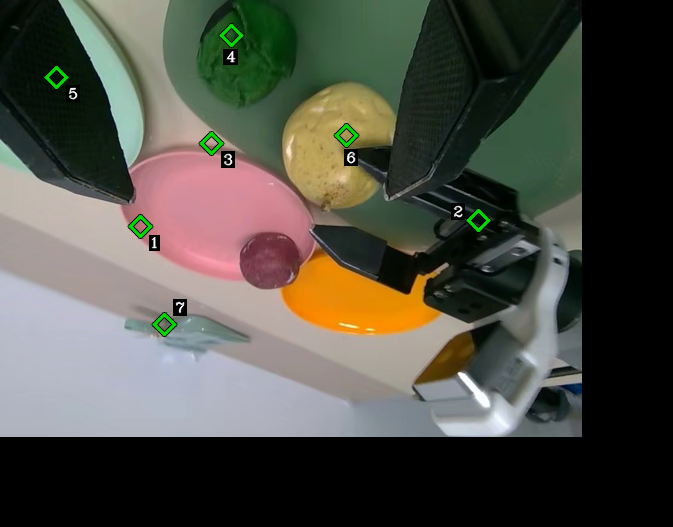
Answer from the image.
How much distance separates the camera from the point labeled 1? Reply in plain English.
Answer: The distance between the lens and the point labeled 1 is 37.5 centimeters.
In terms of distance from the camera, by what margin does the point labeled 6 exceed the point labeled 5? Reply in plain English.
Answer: The range offset of the point labeled 6 beyond the point labeled 5 is 12.3 centimeters.
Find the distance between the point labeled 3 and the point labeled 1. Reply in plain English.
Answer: The direct distance between the point labeled 3 and the point labeled 1 works out to 14.0 centimeters.
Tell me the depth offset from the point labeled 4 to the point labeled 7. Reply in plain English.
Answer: Subtracting the depth of the point labeled 4 from that of the point labeled 7 gives 44.7 centimeters.
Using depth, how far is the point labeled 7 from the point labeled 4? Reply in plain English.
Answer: Going straight from the point labeled 7 to the point labeled 4 covers 56.0 centimeters.
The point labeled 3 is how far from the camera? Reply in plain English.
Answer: In camera coordinates, the point labeled 3 has a depth of 29.7 centimeters.
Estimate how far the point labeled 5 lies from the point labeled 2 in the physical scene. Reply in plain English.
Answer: The point labeled 2 and the point labeled 5 sit about 16.4 centimeters from each other.
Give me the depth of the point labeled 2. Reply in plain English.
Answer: The scene depth at the point labeled 2 is 16.4 centimeters.
